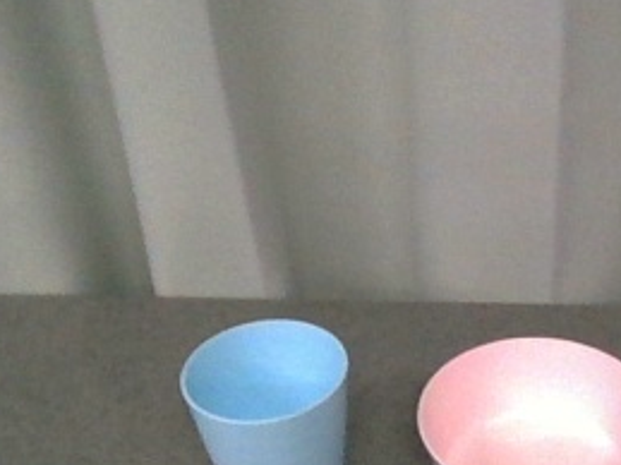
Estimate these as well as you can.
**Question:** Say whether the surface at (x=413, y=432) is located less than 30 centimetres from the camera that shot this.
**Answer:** no

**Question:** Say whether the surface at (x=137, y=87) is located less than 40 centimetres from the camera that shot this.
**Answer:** no

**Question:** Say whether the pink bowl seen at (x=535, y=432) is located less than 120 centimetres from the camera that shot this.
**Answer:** yes

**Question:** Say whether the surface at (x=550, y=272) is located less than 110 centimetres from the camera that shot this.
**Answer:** yes

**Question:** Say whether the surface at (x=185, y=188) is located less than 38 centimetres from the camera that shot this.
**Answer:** no

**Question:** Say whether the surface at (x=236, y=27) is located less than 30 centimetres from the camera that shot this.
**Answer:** no

